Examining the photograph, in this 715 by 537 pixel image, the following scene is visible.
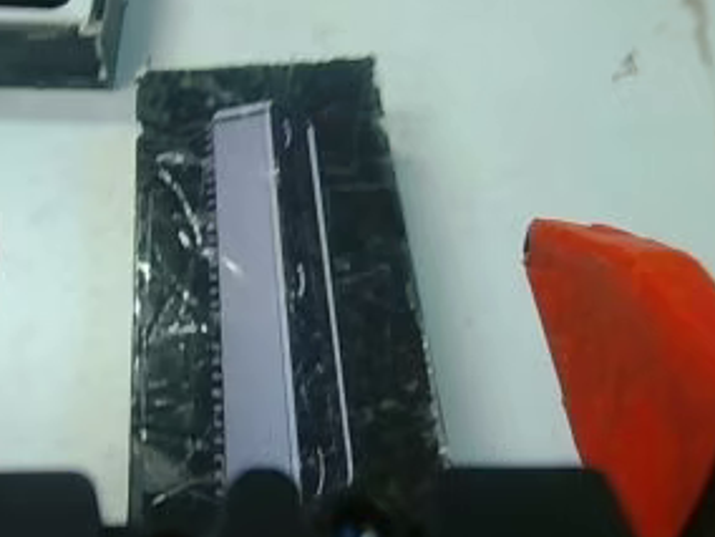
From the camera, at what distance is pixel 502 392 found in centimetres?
16.3

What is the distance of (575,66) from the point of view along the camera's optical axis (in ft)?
0.702

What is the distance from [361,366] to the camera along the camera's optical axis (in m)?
0.135

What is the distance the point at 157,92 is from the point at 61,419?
7.3 centimetres

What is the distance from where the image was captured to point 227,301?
0.138 meters

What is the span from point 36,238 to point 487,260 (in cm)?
10.4

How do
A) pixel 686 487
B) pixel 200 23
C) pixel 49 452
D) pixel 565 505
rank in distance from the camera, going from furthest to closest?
pixel 200 23 > pixel 49 452 > pixel 686 487 > pixel 565 505

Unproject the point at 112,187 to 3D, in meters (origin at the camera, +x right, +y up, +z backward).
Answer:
(-0.059, 0.020, -0.178)

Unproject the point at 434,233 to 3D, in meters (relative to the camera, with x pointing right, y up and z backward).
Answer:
(0.018, 0.008, -0.181)

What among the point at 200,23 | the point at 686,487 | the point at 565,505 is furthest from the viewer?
the point at 200,23

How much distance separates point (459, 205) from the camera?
7.34 inches

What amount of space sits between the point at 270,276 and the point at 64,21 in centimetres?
8.8

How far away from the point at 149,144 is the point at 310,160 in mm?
34

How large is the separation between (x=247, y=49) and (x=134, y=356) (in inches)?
4.18

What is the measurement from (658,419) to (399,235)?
0.224ft

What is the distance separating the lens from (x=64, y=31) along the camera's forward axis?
0.177 metres

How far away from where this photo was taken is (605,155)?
19.9 cm

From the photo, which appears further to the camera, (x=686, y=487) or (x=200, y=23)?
(x=200, y=23)

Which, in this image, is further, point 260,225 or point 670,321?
point 260,225

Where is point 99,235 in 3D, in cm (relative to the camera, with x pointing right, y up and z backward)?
(-6.0, 0.8, -17.1)

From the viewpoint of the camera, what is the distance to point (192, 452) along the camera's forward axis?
0.404ft

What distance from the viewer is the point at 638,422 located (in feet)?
0.311
